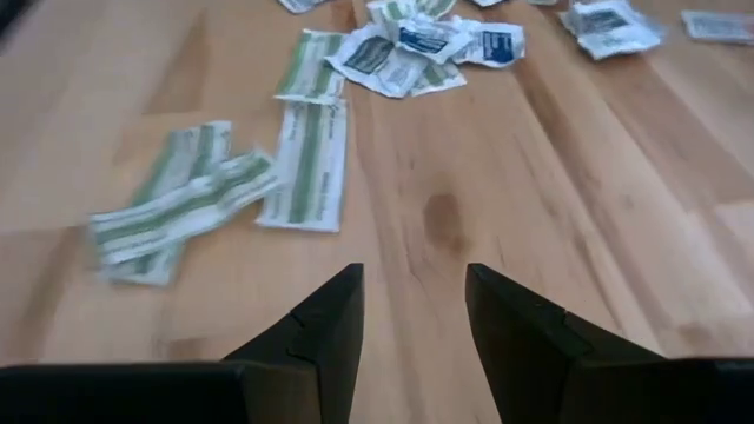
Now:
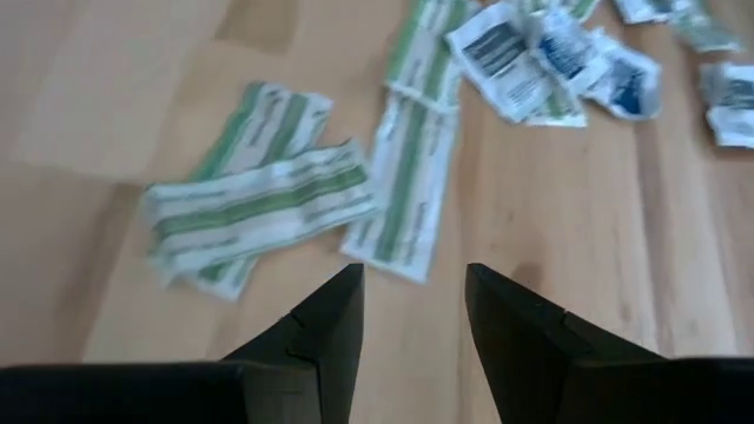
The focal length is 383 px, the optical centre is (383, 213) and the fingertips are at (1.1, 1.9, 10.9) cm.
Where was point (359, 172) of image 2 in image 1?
[263, 162]
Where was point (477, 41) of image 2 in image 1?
[353, 56]
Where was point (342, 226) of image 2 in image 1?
[255, 206]
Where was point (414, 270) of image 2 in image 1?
[325, 222]
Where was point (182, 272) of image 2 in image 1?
[120, 271]
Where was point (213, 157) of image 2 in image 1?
[144, 189]
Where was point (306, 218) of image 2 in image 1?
[222, 206]
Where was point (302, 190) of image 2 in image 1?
[219, 190]
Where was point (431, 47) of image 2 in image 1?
[315, 70]
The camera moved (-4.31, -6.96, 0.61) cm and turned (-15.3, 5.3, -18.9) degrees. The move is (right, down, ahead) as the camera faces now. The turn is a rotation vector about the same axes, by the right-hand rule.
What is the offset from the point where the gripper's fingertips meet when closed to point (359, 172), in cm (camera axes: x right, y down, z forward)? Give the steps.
Same point in image 1: (263, 162)
Lens distortion: small
With the camera's turn undone = (263, 162) rotated by (15.3, -5.3, 18.9) degrees = (255, 1)
Parallax in y = 1 - 172 = -171 px
Pixels from centre = 1 - 213 = -212 px
Depth = (focal length · move down - pixels from centre · move ahead) / parallax = (383 · (-6.96) - (-212) · 0.61) / (-171) = (-2665.68 - (-129.32)) / (-171) = -2536.36 / (-171) = 14.8 cm
Right of the camera = (x - centre x) · depth / focal length = (359 - 383) · 14.8 / 383 = -0.9 cm
Down from the camera = (y - centre y) · depth / focal length = (172 - 213) · 14.8 / 383 = -1.6 cm
From the fingertips = (right, down, depth) - fingertips = (-0.9, -1.6, 14.8) - (1.1, 1.9, 10.9) = (-2.0, -3.5, 3.9) cm
Would the fingertips close on that exact spot? no
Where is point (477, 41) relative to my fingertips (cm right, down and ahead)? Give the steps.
Same point in image 1: (353, 56)
Lens distortion: small
With the camera's turn undone = (353, 56) rotated by (15.3, -5.3, 18.9) degrees = (390, -89)
Parallax in y = -89 - 41 = -130 px
Pixels from centre = -89 - 213 = -302 px
Depth = (focal length · move down - pixels from centre · move ahead) / parallax = (383 · (-6.96) - (-302) · 0.61) / (-130) = (-2665.68 - (-184.22)) / (-130) = -2481.46 / (-130) = 19.1 cm
Right of the camera = (x - centre x) · depth / focal length = (477 - 383) · 19.1 / 383 = 4.7 cm
Down from the camera = (y - centre y) · depth / focal length = (41 - 213) · 19.1 / 383 = -8.6 cm
From the fingertips = (right, down, depth) - fingertips = (4.7, -8.6, 19.1) - (1.1, 1.9, 10.9) = (3.6, -10.5, 8.2) cm
Would the fingertips close on that exact spot? no
